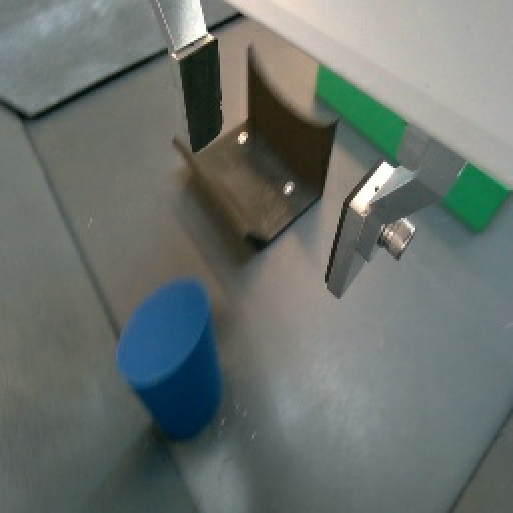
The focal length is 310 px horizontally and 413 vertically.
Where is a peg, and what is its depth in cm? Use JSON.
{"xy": [169, 357], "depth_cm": 15.5}
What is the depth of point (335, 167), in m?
0.353
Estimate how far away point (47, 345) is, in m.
0.214
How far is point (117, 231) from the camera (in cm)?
31.5
